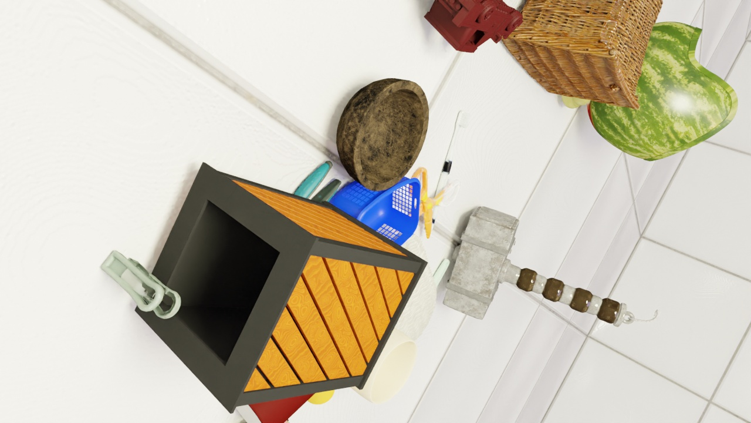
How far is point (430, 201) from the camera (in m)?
0.768
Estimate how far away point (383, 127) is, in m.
0.554
